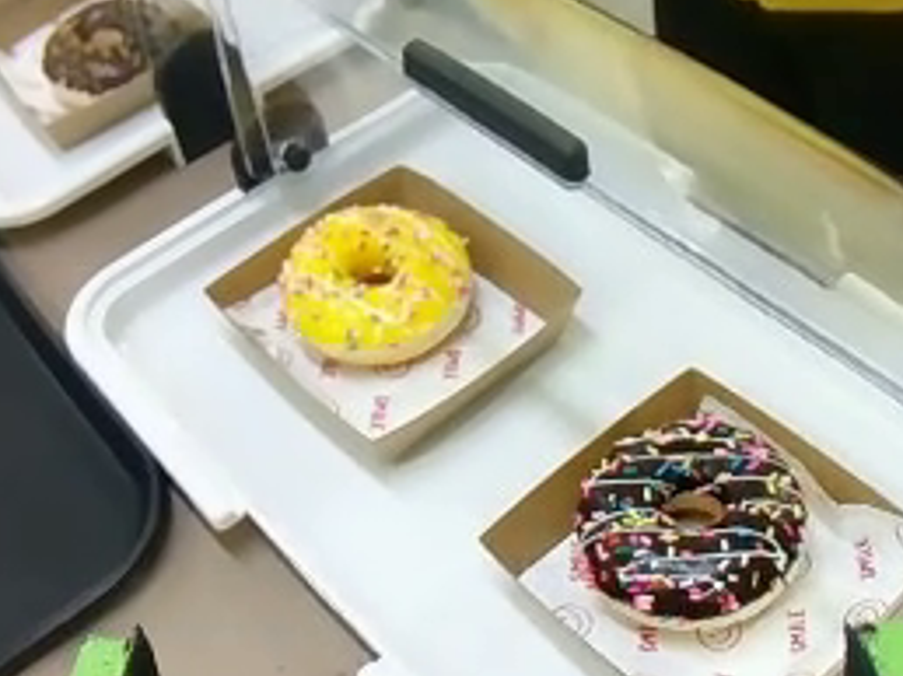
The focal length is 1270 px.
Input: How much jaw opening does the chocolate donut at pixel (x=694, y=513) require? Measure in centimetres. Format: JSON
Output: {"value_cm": 9.2}
